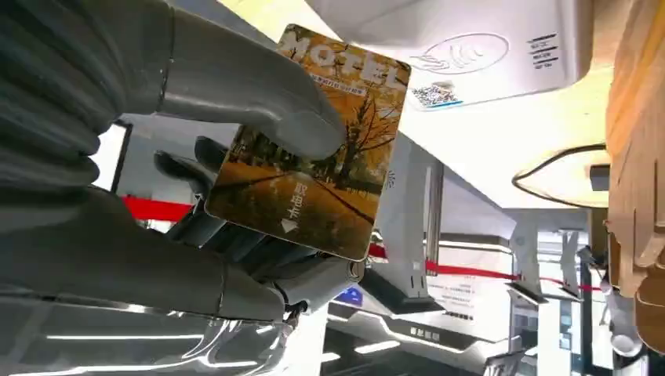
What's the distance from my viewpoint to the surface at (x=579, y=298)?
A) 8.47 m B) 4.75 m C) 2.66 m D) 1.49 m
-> B
